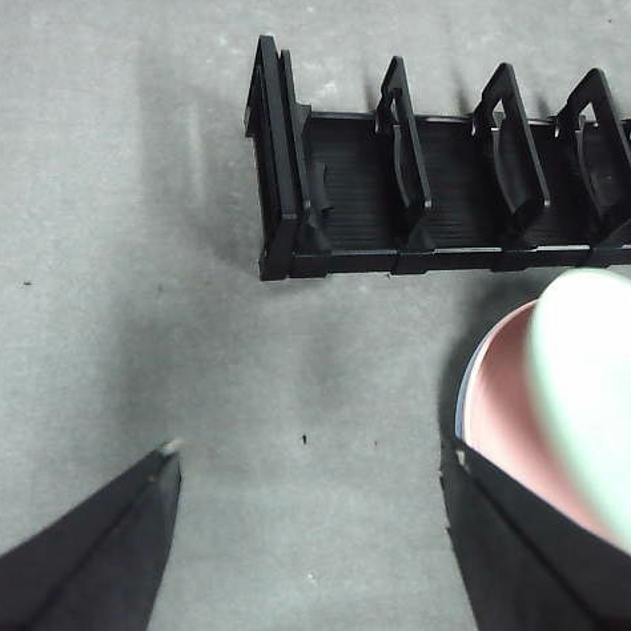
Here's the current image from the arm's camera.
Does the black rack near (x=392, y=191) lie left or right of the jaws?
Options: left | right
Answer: right
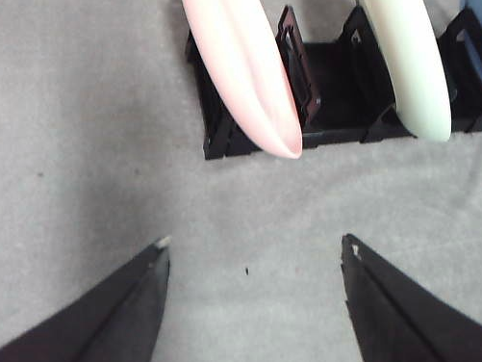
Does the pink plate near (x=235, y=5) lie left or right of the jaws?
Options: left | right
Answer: left
